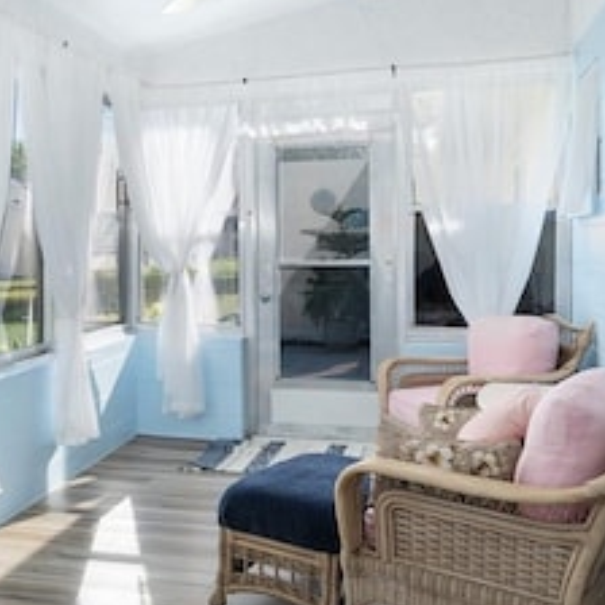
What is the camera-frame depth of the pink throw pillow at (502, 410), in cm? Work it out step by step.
Edges: (456, 438), (548, 387)
True span parallel to the image plane ≈ 32.1 cm
Span in pixels = √((548 − 456)² + (438 − 387)²) = 105 px
Focal length ≈ 830 px
Distance from the camera = focal length × true span / span in pixels = 830 × 32.1 / 105 = 253.7 cm
